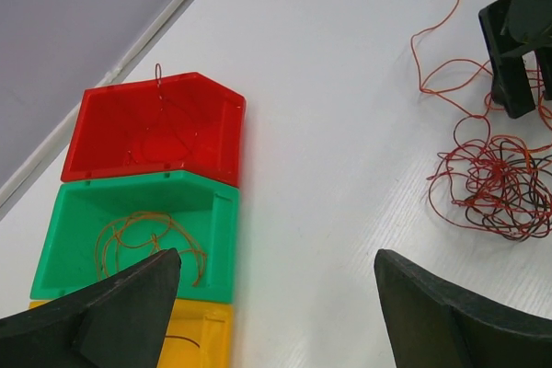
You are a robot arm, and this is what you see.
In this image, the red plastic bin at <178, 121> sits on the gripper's left.
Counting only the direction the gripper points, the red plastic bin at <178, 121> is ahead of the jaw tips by 29.2 cm.
